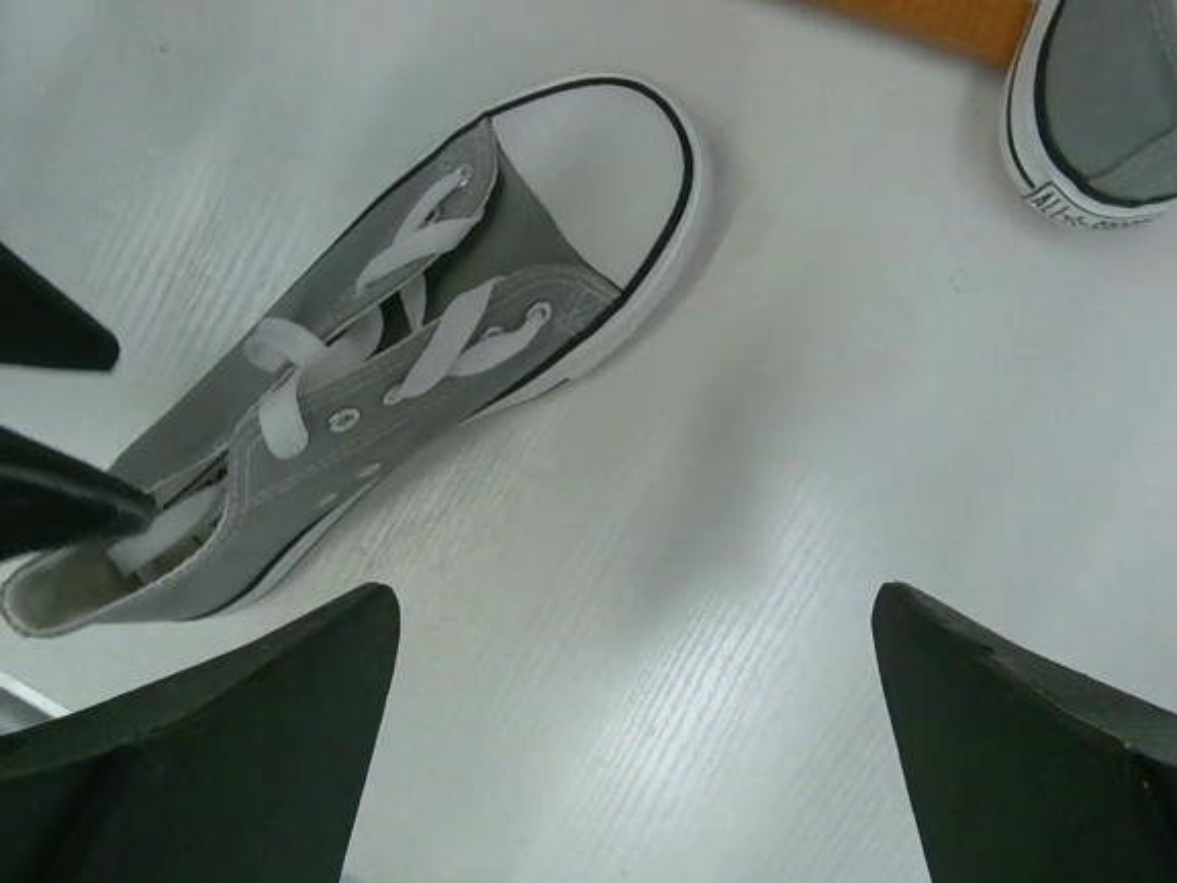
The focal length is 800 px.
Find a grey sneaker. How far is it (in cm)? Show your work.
Pixel: (520, 254)
Opposite edges: (55, 635), (686, 118)
Size in pixels = sqrt((686 - 55)^2 + (635 - 118)^2) = 816 px
Real size: about 24.6 cm
Distance from the camera = focal length * real size / size in pixels = 800 * 24.6 / 816 = 24.1 cm
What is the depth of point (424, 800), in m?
0.30
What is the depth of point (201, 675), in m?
0.10
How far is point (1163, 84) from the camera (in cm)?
19.6
